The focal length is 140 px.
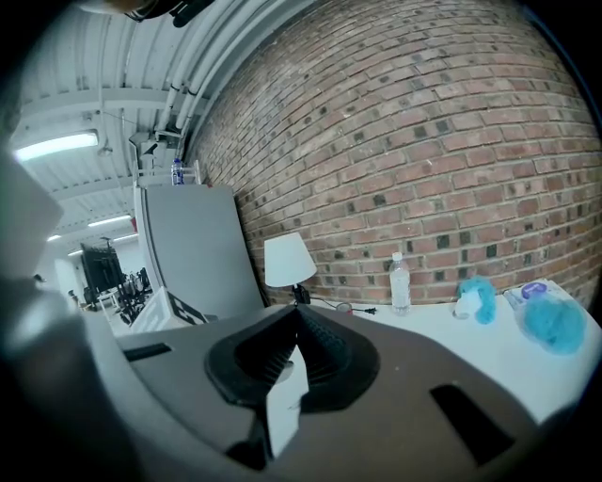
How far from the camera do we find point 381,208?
43.5 cm

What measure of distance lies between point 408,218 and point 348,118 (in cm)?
41.3

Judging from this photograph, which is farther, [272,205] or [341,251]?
[272,205]

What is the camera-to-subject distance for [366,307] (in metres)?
0.508

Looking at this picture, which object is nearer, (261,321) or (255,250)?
(261,321)

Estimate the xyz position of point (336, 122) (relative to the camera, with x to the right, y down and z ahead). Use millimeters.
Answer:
(142, -425, 449)

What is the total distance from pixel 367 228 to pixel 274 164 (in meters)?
0.532

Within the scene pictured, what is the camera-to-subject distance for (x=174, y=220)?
21.86 inches

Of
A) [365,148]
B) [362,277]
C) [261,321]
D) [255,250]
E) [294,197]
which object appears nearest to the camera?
[261,321]

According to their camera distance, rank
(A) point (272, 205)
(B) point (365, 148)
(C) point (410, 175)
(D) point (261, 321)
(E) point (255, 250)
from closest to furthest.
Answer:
(D) point (261, 321) → (C) point (410, 175) → (B) point (365, 148) → (A) point (272, 205) → (E) point (255, 250)

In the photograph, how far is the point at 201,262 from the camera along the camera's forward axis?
24.93 inches

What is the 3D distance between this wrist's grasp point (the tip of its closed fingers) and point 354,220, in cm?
45.8

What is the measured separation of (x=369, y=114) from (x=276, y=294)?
102.8 centimetres

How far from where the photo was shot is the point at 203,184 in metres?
0.689

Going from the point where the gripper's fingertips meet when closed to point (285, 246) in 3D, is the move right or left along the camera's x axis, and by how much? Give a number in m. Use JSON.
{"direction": "left", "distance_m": 0.041}

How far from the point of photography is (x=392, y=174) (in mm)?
389

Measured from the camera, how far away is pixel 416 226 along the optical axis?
37.8cm

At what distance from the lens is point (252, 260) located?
96.2 centimetres

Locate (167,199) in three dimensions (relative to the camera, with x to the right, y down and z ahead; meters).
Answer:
(-0.635, -0.174, 0.535)

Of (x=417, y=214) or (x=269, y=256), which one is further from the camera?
(x=269, y=256)

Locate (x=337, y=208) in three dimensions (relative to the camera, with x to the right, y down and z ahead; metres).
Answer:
(0.147, -0.101, 0.529)

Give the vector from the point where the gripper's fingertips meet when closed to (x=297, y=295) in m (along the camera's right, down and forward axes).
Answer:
(0.003, 0.199, 0.461)

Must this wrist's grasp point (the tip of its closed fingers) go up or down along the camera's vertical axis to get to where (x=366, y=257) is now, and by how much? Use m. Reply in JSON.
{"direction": "down", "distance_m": 0.031}

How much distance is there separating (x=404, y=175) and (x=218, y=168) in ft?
4.107

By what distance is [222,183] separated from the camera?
102.6cm

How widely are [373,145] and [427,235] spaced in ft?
1.126

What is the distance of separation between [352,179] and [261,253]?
673 millimetres
